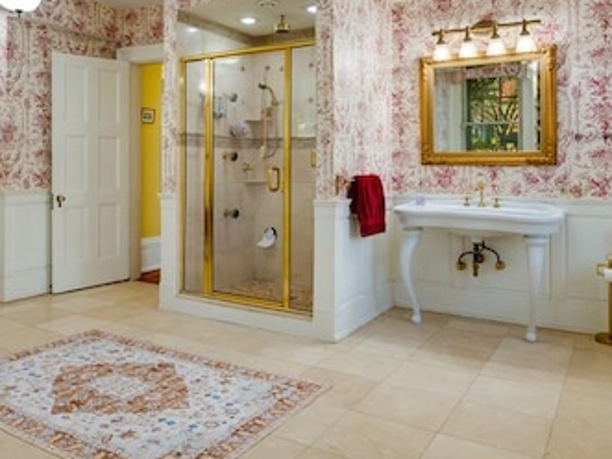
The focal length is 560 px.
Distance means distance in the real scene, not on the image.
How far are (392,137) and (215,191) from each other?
4.92ft

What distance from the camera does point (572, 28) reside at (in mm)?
3950

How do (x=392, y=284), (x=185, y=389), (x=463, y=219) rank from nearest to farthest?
(x=185, y=389) → (x=463, y=219) → (x=392, y=284)

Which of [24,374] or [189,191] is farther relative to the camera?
[189,191]

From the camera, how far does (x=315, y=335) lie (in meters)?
3.82

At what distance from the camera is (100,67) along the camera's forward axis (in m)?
5.05

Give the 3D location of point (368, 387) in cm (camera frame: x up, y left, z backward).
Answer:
(-82, -32, -301)

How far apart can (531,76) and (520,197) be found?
2.80 feet

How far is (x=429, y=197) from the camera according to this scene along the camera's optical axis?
176 inches

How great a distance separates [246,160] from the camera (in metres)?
4.62

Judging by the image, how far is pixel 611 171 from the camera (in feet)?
12.9

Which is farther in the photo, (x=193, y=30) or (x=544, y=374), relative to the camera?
(x=193, y=30)

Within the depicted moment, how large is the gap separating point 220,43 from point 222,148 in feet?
2.95

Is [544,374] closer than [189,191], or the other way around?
[544,374]

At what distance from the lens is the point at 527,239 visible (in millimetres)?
3781

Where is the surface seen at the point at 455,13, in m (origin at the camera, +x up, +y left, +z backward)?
(1.63, -1.12, -4.29)

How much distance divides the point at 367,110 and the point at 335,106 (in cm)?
51

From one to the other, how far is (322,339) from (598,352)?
170cm

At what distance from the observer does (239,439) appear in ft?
7.85

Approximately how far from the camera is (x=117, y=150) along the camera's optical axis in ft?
17.4

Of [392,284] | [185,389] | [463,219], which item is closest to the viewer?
[185,389]

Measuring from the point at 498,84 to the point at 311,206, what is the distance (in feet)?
5.32

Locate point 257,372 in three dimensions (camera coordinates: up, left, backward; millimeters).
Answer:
(-790, 275, -3143)
